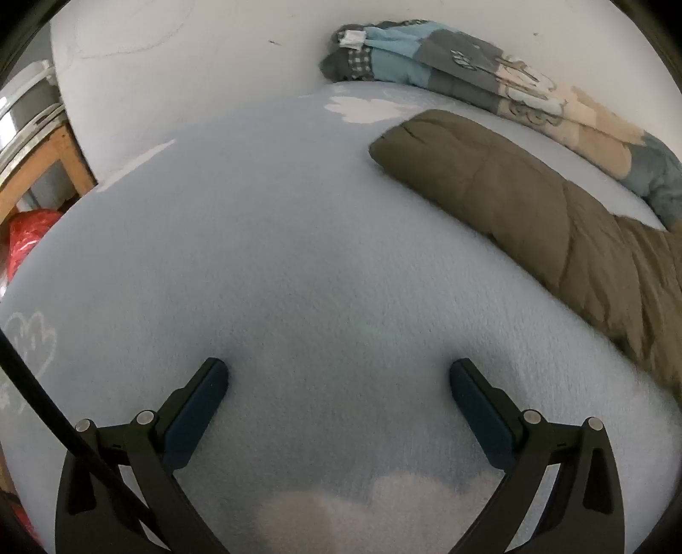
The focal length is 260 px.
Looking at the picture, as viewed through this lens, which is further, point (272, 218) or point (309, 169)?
point (309, 169)

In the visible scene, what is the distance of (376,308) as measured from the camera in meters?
0.123

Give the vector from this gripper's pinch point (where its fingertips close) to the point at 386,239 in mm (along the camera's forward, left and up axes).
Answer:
(19, -28, 61)

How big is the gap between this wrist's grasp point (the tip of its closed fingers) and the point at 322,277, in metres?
0.040

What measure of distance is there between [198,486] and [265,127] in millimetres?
344

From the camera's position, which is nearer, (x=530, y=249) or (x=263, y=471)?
(x=263, y=471)

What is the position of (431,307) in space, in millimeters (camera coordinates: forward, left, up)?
(122, -45, -11)

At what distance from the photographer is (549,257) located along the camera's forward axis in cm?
11.3

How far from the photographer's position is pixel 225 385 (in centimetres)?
9.9

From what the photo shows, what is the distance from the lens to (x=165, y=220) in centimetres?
17.3

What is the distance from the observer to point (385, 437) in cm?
8.9

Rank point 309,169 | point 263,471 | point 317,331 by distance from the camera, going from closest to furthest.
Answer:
point 263,471 → point 317,331 → point 309,169

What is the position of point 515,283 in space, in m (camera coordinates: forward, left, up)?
(0.128, -0.103, 0.001)

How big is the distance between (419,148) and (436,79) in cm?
35.5

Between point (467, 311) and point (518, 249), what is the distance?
5.1 centimetres

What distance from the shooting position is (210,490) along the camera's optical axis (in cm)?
7.3

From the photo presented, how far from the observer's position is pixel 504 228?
0.128 metres

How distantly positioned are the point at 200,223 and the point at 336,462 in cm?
17.2

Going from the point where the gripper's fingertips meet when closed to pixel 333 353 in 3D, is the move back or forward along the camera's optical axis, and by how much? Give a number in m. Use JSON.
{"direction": "back", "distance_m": 0.019}

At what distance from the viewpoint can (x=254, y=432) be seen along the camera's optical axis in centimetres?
9.1

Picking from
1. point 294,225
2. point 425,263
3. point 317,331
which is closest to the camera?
point 317,331

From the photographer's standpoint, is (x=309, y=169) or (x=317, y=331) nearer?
(x=317, y=331)

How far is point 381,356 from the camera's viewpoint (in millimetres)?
109

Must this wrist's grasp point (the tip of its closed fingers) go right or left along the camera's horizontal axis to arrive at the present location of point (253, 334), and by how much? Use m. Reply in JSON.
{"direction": "left", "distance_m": 0.040}

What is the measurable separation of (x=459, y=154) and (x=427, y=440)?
18.3 cm

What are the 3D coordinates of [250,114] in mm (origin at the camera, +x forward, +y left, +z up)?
(320, 134, 258)

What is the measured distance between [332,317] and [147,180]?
27.5cm
